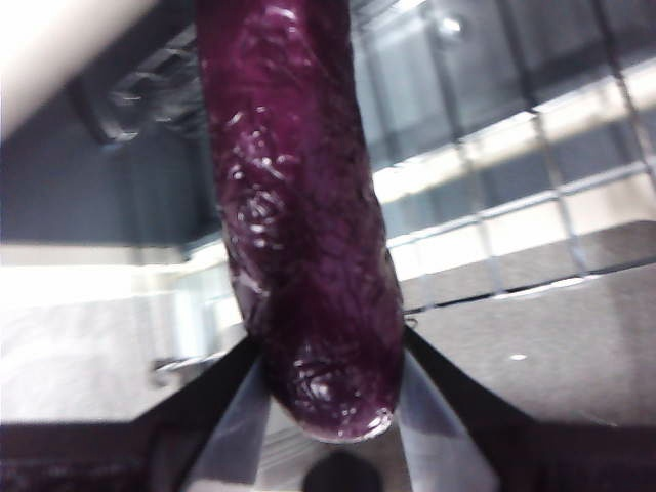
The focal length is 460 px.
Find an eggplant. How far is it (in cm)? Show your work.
Location: (303, 220)
Edge pixels: (224, 230), (378, 201)
Apparent span = √((378 − 224)² + (230 − 201)²) = 157 px
Physical span ≈ 3.4 cm
Depth = focal length × physical span / apparent span = 460 × 3.4 / 157 = 10.0 cm
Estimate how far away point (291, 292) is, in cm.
9.6
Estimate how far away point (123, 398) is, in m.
0.38
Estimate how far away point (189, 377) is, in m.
0.33
